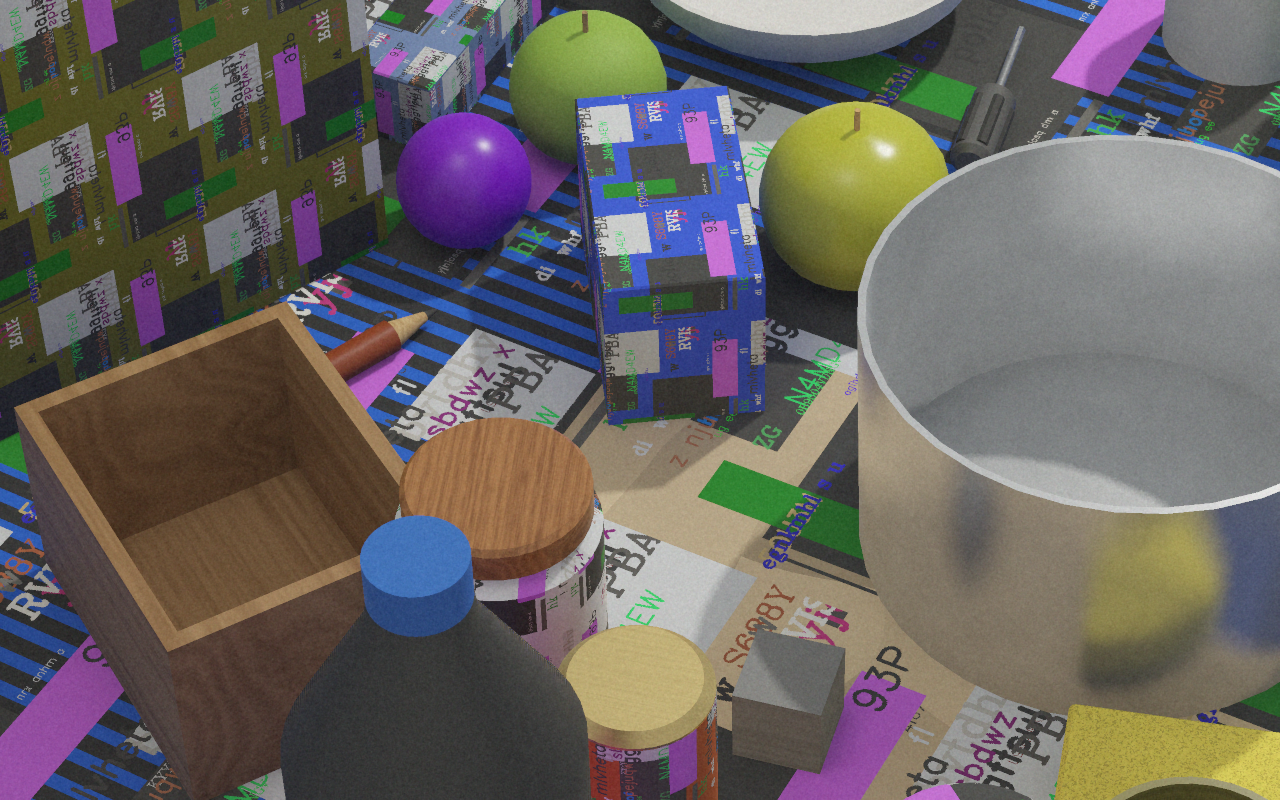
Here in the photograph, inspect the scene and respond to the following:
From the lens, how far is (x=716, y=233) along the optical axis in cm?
140.3

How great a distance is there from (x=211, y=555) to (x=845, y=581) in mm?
245

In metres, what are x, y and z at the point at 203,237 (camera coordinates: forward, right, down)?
(1.442, -0.176, -0.065)

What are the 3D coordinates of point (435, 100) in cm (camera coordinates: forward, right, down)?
(153.8, -8.8, -12.9)

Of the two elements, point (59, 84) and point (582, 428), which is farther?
point (582, 428)

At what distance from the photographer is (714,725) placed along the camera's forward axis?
3.840ft

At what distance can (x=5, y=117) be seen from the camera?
4.393 feet

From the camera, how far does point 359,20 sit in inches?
56.17

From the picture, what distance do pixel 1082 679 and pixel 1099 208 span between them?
0.201 metres

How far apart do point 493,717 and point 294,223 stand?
522mm

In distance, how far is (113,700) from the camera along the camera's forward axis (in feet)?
4.396

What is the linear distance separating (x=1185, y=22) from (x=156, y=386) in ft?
1.642

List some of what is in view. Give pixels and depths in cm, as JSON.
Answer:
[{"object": "box", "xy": [671, 255], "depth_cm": 139.5}, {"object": "bin", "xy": [212, 530], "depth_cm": 139.5}]

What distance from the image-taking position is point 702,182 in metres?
1.425

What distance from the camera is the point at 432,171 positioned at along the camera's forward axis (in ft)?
4.836

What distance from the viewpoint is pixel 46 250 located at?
139.2cm

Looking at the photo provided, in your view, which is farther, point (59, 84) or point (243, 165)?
point (243, 165)
